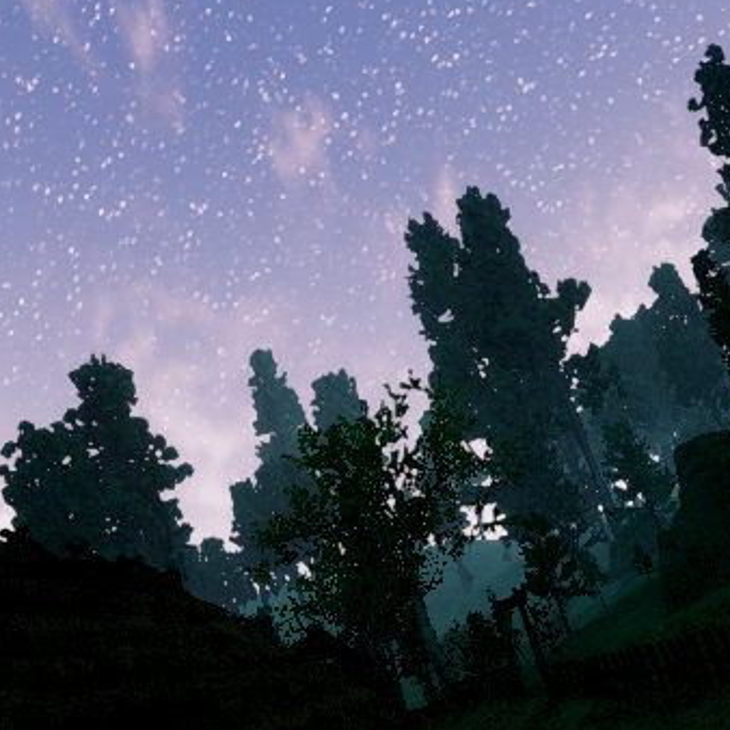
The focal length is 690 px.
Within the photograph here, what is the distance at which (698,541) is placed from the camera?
135ft

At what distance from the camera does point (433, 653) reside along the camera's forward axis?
3184cm

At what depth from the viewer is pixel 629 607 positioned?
55270 millimetres

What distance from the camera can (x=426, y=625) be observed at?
106 ft

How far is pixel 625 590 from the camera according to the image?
223ft

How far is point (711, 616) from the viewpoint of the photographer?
2771 cm

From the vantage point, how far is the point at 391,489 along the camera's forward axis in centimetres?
3513

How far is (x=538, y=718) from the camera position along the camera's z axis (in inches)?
790

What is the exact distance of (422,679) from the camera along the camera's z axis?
182 feet

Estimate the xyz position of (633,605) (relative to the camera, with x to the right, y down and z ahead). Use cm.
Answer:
(2336, 2087, 5511)
